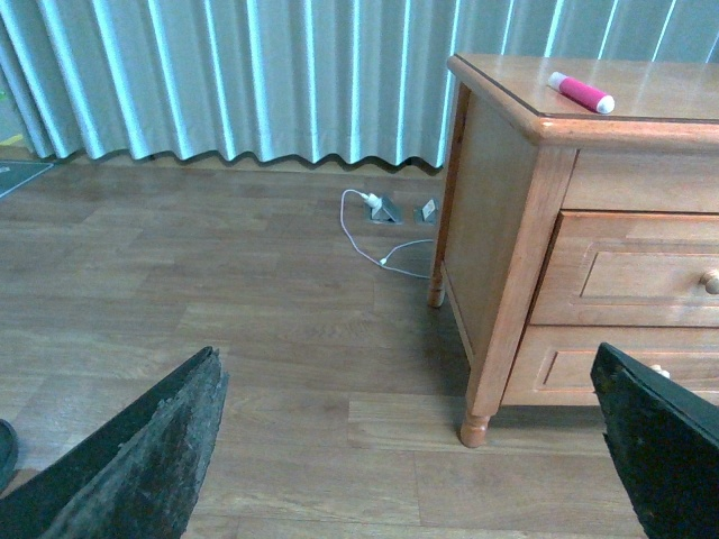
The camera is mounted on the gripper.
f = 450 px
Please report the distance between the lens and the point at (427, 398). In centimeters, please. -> ~79.5 cm
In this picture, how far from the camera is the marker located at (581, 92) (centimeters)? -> ~43.4 cm
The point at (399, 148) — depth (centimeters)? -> ~166.0 cm
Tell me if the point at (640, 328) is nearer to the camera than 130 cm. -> Yes
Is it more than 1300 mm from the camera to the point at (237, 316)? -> No
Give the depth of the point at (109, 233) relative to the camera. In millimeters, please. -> ~1272 mm
